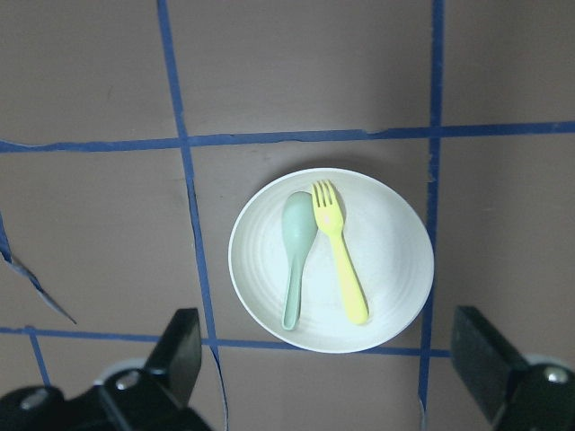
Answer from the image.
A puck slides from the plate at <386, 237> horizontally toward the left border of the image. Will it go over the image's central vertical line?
yes
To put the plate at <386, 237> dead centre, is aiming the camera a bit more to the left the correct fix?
no
